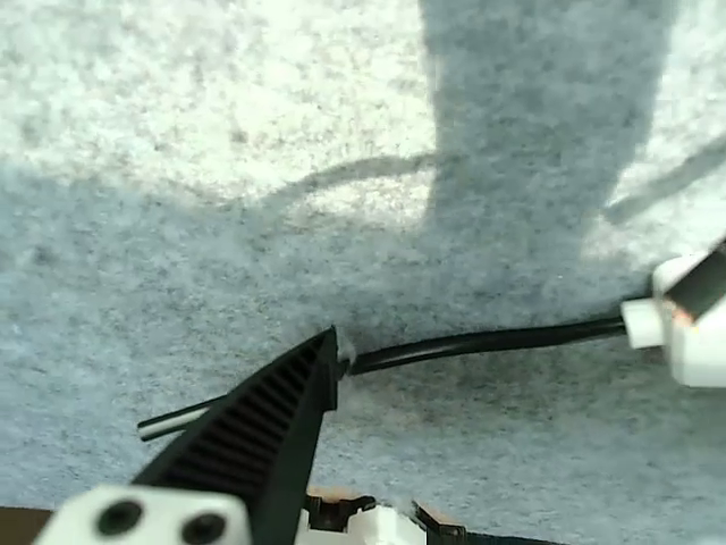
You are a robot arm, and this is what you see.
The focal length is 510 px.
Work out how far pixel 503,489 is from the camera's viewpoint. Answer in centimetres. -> 23.0 cm
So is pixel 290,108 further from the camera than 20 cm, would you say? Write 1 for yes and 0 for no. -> 0
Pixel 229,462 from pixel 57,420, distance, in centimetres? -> 15.4 cm
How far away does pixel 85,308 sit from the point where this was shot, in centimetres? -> 14.2 cm
